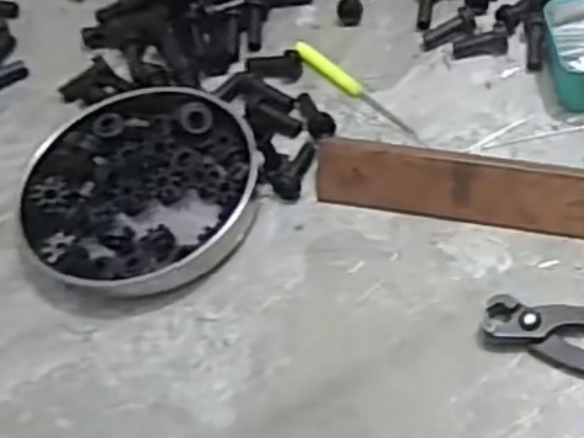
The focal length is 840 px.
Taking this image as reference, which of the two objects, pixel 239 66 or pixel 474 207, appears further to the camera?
pixel 239 66

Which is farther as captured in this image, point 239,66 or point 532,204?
point 239,66

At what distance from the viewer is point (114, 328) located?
0.518m

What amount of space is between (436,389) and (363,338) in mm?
54

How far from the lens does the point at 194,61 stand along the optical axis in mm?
613

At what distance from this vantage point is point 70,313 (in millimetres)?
533

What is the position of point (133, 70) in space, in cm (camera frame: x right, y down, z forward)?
(-10.4, -10.2, 63.6)

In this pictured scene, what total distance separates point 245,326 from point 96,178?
0.460 ft

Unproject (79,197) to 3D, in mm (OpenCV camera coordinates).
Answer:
(-123, -12, 557)

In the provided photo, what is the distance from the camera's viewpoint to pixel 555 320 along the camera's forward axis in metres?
0.426

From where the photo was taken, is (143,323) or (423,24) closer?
(143,323)

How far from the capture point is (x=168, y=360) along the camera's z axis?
49.5 cm

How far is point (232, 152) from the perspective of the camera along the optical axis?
1.810 ft

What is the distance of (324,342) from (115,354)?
120 millimetres

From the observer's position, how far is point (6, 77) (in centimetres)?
65.7

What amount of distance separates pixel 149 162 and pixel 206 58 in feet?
0.305

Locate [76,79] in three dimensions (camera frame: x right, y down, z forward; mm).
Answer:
(-140, -94, 634)

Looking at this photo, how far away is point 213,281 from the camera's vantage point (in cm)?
51.7

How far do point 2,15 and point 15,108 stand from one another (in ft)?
0.274

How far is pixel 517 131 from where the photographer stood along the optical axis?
1.704ft

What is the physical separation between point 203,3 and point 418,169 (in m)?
0.220
